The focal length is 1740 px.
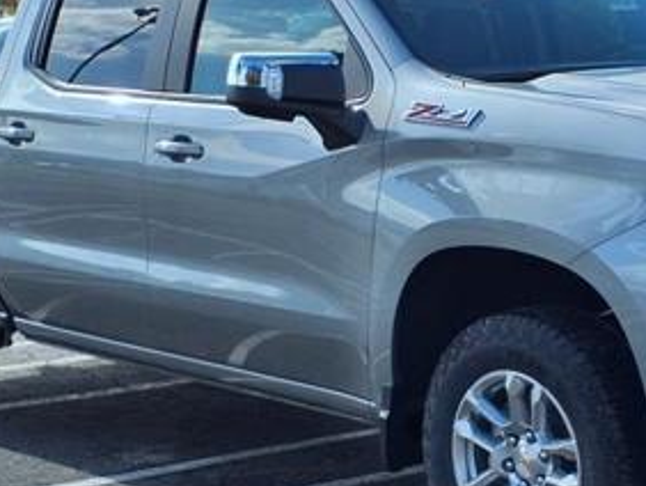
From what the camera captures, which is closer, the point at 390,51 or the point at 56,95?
the point at 390,51

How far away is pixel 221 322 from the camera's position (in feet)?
18.6

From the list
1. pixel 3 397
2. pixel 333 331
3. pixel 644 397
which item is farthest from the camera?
pixel 3 397

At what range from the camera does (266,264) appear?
5.46 metres

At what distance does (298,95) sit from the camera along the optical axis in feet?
16.4

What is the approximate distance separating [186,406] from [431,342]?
8.60 feet

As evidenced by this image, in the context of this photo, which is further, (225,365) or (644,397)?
(225,365)

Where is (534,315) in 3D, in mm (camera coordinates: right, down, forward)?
(568, 194, 4650)

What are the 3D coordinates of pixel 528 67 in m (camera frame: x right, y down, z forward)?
(0.62, -0.53, 5.26)

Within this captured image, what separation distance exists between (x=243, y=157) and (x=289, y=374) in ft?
2.29

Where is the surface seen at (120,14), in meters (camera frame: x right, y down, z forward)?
(-0.72, -0.81, 6.30)

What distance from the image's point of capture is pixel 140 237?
5967 mm

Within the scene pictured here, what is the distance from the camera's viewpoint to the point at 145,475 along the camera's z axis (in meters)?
6.41

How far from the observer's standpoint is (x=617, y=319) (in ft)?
14.5

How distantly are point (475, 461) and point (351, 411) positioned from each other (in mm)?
571

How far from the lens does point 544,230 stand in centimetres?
451

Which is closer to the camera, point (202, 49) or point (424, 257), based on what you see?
point (424, 257)

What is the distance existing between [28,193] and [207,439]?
122cm

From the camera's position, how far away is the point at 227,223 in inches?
220

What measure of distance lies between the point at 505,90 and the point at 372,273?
0.68 meters

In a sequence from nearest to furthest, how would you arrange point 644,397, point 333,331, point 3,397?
point 644,397 → point 333,331 → point 3,397

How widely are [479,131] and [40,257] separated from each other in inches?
89.7

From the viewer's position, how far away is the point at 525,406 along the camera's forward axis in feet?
15.3
